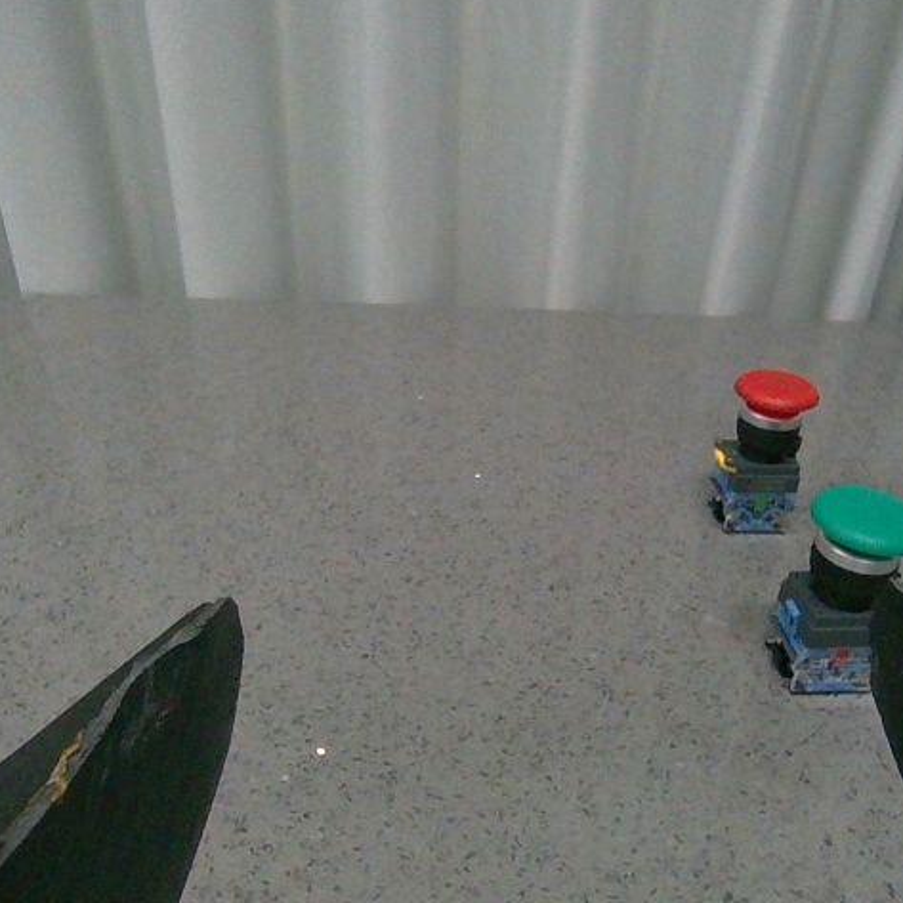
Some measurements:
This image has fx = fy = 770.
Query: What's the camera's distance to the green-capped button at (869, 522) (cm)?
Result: 26.1 centimeters
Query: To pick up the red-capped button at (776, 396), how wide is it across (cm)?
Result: 3.6 centimeters
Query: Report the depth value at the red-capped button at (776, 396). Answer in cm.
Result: 35.1 centimeters
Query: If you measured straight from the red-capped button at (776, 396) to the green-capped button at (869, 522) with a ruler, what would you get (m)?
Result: 0.103 meters
